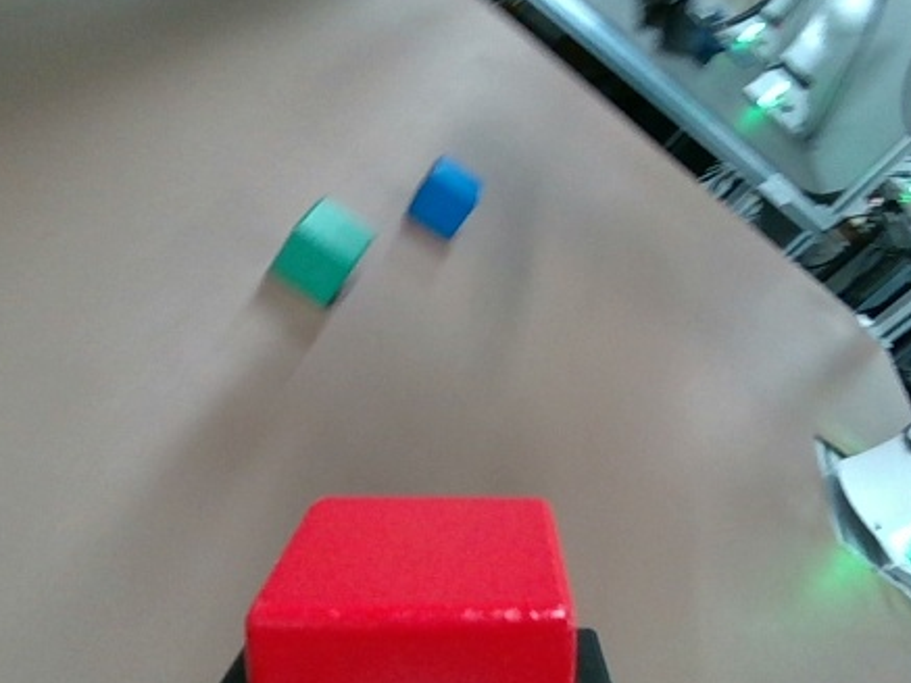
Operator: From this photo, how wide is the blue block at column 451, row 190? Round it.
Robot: around 5 cm
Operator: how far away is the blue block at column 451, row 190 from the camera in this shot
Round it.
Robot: around 74 cm
